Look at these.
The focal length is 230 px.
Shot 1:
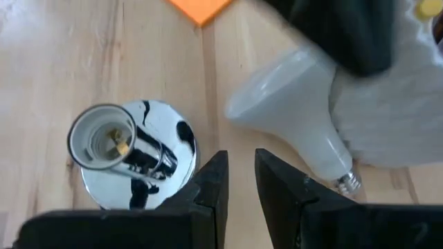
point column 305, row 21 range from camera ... 3.1 in
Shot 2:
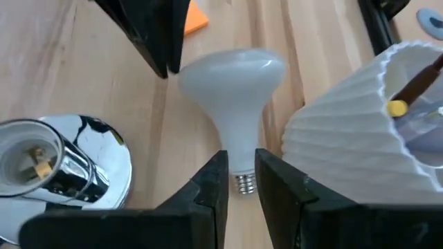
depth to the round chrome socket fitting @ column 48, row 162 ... 5.2 in
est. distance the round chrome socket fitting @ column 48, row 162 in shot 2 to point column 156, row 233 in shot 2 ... 5.4 in
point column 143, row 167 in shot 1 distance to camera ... 6.3 in
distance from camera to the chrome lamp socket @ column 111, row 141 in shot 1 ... 5.8 in
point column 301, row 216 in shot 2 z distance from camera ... 2.4 in
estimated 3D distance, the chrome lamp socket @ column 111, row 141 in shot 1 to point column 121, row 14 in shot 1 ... 7.0 in
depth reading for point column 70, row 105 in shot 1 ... 8.7 in
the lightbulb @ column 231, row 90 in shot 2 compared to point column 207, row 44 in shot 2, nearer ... the lightbulb @ column 231, row 90 in shot 2
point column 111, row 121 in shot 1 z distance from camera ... 5.7 in
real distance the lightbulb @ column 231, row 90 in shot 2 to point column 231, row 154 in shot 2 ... 2.2 in
